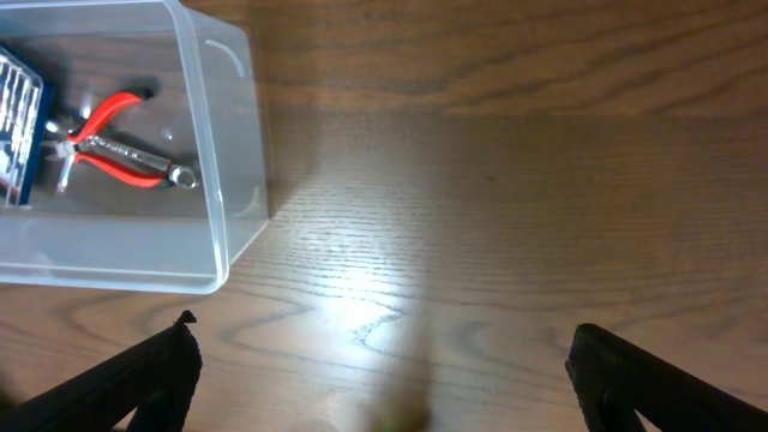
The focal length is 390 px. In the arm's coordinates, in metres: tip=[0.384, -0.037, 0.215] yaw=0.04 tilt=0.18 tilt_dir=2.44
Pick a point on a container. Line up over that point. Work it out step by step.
Container: at (113, 235)
Spot straight below the gripper: (420, 172)
Gap right in the image: about -0.277 m
Gap up in the image: about -0.065 m
Image right, in the arm's axes = (cos(yaw), sin(yaw)) = (cos(0.04), sin(0.04)) = (0.999, 0.040)
Image up, in the arm's axes = (-sin(yaw), cos(yaw)) = (-0.040, 0.999)
Move = gap right * image right + gap up * image up = -0.277 * (0.999, 0.040) + (-0.065) * (-0.040, 0.999) = (-0.274, -0.076) m
Goal = tip + move = (0.384, -0.037) + (-0.274, -0.076) = (0.110, -0.113) m
Distance to move = sqrt((-0.274)^2 + (-0.076)^2) = 0.284 m
Lined up already (within 0.02 m)? 0.284 >= 0.02, so no
